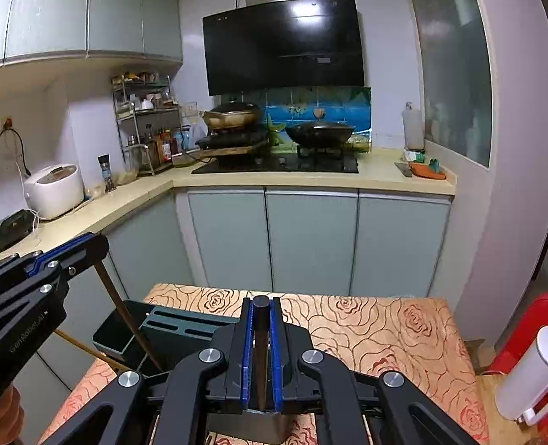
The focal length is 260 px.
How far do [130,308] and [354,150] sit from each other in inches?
53.76

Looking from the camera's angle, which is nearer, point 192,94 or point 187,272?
point 187,272

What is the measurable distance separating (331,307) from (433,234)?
2.277ft

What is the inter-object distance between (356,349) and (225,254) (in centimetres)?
91.9

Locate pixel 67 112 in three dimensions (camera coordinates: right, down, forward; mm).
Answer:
(-940, -542, 838)

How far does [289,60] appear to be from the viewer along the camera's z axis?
3.771ft

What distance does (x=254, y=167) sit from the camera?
111.7 cm

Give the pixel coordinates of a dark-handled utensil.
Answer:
(262, 346)

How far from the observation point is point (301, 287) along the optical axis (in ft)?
3.838

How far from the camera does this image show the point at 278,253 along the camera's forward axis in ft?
3.694

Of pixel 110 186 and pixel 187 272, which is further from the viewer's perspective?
pixel 187 272

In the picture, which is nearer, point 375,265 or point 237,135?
point 375,265

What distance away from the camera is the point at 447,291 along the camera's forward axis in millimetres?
799

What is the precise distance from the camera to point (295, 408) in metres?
0.061

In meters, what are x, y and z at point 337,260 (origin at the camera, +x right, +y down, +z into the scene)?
(0.267, 0.155, 1.061)

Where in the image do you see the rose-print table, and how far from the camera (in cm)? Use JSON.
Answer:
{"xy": [382, 329], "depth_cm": 40.1}

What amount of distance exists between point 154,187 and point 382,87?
4.104 ft

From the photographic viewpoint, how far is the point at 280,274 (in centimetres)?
117.2

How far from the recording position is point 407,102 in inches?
46.33
